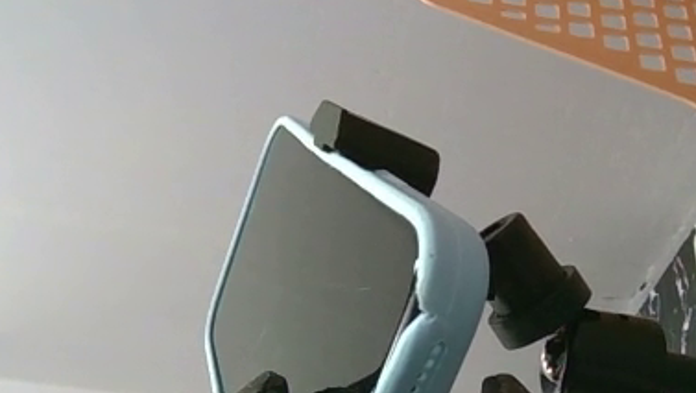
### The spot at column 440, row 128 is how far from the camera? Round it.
67 cm, roughly.

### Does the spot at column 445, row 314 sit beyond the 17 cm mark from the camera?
nope

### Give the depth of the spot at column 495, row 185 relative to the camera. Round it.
Roughly 71 cm from the viewpoint.

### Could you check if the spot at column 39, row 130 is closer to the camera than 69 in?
yep

